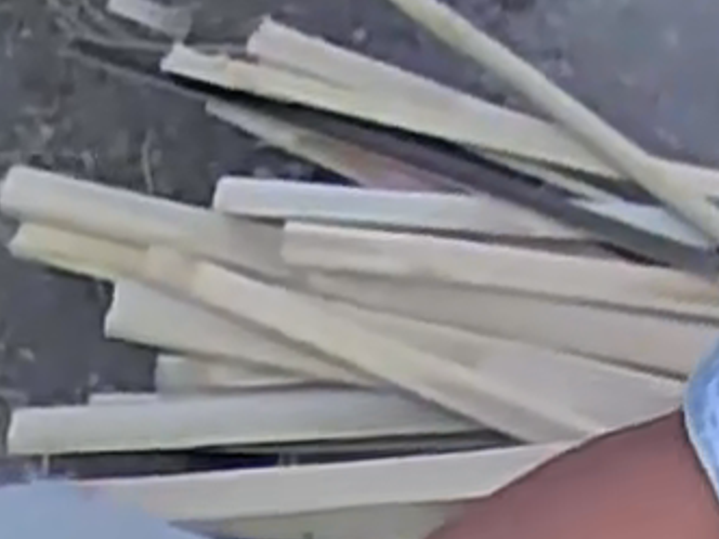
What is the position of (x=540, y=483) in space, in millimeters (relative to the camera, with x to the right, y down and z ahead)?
(40, 47, 362)

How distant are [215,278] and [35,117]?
0.28 metres

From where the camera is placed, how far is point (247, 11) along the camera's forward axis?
4.120 ft

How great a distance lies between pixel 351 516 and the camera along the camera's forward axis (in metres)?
0.89

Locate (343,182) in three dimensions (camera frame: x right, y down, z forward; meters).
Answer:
(-0.010, -0.053, 1.004)

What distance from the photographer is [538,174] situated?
1.00 meters

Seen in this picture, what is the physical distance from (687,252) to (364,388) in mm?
204

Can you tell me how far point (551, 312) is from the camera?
942mm

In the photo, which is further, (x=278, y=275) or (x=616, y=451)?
(x=278, y=275)

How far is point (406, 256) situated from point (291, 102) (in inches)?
5.94

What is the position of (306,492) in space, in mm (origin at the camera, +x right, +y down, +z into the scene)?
(-28, 120, 886)

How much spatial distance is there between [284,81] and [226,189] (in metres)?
0.10

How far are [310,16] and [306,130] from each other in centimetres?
20.5

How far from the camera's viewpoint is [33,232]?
1.03 m

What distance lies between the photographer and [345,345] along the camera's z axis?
959 mm

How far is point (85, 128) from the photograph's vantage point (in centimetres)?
114.5

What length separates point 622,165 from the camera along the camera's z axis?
100.8 centimetres

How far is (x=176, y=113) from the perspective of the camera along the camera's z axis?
112.7 centimetres

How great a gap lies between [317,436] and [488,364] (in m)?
0.11
